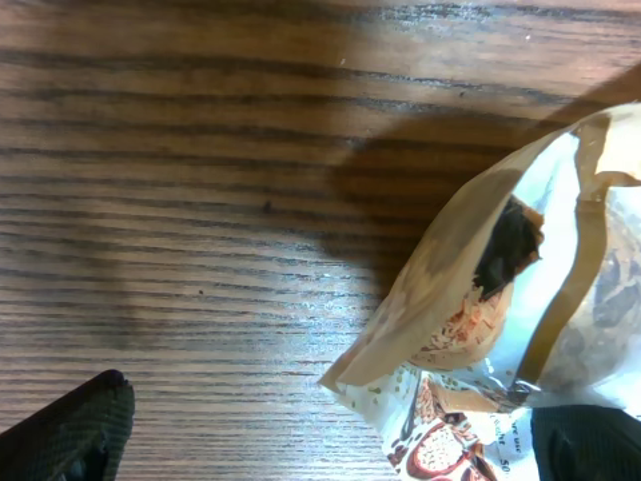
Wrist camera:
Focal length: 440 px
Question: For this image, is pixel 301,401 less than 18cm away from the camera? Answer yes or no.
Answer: Yes

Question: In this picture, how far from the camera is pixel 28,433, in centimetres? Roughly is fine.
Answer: The camera is 7cm from pixel 28,433.

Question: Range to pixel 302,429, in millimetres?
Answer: Around 119mm.

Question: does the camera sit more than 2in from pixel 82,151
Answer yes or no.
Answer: Yes

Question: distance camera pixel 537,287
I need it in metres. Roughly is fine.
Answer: Roughly 0.06m from the viewpoint.

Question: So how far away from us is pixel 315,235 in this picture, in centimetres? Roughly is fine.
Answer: About 9cm.

